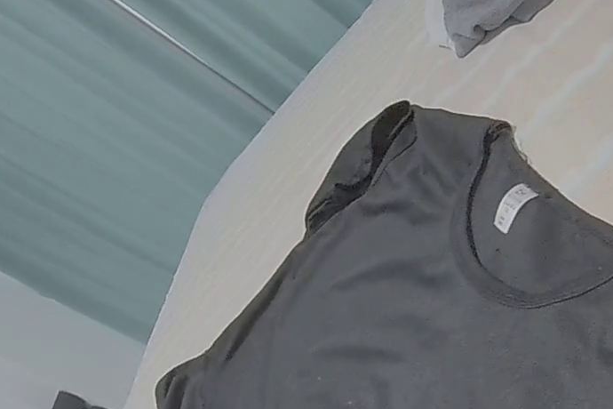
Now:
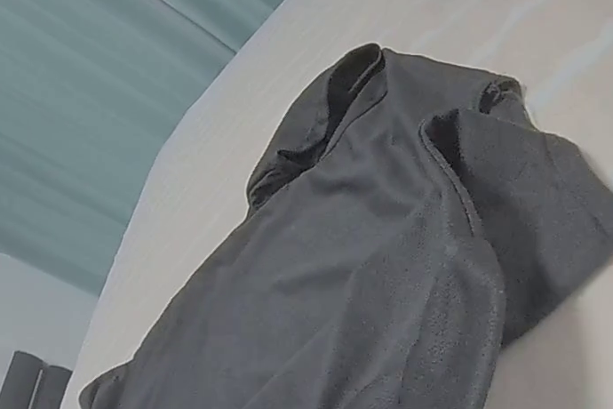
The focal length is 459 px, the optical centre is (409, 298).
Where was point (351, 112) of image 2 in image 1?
[389, 153]
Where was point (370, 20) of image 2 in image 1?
[401, 80]
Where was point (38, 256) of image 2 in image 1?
[83, 301]
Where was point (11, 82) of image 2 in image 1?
[63, 137]
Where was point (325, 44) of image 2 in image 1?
[361, 102]
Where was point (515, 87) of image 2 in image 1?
[507, 127]
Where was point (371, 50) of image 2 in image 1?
[404, 106]
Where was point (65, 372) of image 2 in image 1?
out of view
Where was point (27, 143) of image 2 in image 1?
[76, 194]
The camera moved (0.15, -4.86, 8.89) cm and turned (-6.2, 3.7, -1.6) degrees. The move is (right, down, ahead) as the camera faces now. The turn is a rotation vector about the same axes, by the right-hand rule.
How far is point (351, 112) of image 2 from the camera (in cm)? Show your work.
In image 1: (389, 153)
Lens distortion: too large to triangulate
Depth ≈ 33.1 cm
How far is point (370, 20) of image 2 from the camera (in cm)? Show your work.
In image 1: (401, 80)
Lens distortion: too large to triangulate
Depth ≈ 43.3 cm
